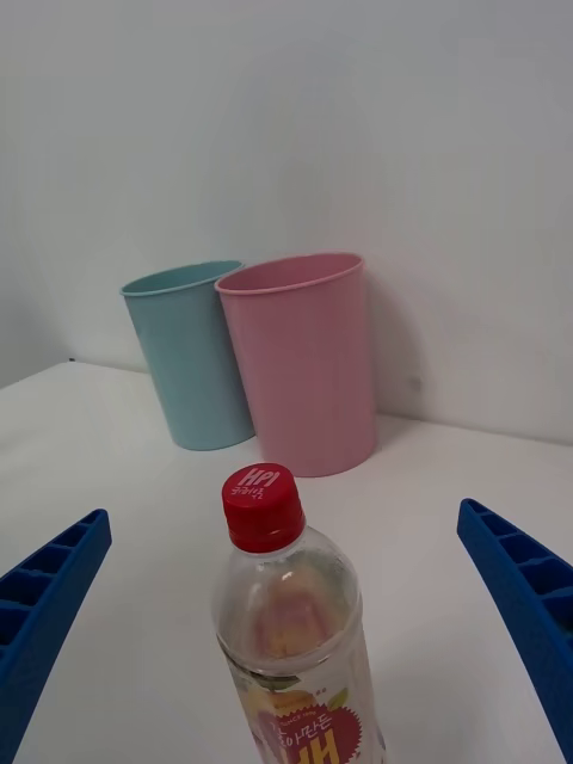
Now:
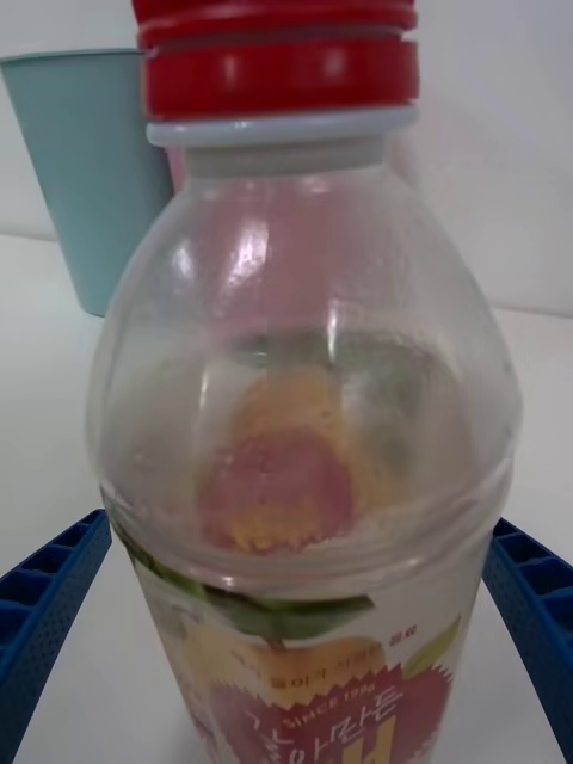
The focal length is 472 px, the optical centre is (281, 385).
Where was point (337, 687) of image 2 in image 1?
[298, 710]
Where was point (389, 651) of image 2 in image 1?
[317, 697]
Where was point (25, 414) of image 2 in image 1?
[143, 538]
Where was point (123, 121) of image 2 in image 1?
[204, 325]
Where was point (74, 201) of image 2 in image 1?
[171, 375]
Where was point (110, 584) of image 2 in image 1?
[207, 664]
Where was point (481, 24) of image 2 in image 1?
[448, 248]
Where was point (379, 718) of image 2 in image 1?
[323, 728]
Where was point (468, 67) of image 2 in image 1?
[444, 273]
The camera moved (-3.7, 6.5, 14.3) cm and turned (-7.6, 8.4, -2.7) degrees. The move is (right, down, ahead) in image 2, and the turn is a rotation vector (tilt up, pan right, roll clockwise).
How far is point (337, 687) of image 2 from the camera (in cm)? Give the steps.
Same point in image 1: (298, 710)
Lens distortion: small
Without the rotation = (298, 710) rotated by (7.6, -8.4, 2.7) degrees = (217, 626)
Disparity in x = 217 − 337 = -120 px
Pixels from centre = 217 − 281 = -64 px
Depth = (focal length × move right − pixels from centre × move ahead) ÷ disparity = (472 × (-3.7) − (-64) × 14.3) ÷ (-120) = (-1746.4 − (-915.2)) ÷ (-120) = -831.2 ÷ (-120) = 6.9 cm
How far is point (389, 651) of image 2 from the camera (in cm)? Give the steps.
Same point in image 1: (317, 697)
Lens distortion: small
Without the rotation = (317, 697) rotated by (7.6, -8.4, 2.7) degrees = (235, 614)
Disparity in x = 235 − 389 = -154 px
Pixels from centre = 235 − 281 = -46 px
Depth = (focal length × move right − pixels from centre × move ahead) ÷ disparity = (472 × (-3.7) − (-46) × 14.3) ÷ (-154) = (-1746.4 − (-657.8)) ÷ (-154) = -1088.6 ÷ (-154) = 7.1 cm
